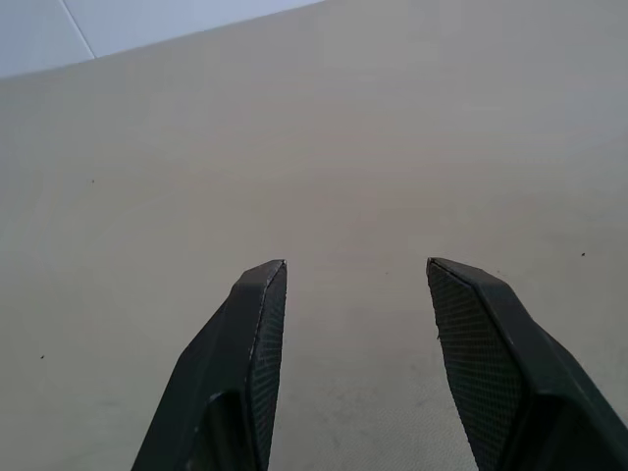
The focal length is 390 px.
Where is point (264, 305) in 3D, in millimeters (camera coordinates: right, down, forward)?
(-9, 13, 74)

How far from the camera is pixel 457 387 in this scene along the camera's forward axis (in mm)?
83

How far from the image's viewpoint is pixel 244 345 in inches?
2.55

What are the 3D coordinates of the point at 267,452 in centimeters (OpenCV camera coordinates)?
(-0.9, 4.0, 7.2)

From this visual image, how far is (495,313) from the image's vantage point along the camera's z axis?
69 mm

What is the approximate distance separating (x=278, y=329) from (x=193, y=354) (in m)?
0.024

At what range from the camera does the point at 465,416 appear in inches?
3.14

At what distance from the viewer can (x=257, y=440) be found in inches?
2.52

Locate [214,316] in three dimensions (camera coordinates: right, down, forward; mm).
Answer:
(-19, 15, 74)

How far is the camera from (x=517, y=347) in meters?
0.063

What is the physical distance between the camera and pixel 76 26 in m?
0.509

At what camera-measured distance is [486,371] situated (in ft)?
0.230

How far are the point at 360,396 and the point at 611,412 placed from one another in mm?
65

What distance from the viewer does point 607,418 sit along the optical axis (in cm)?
5.7
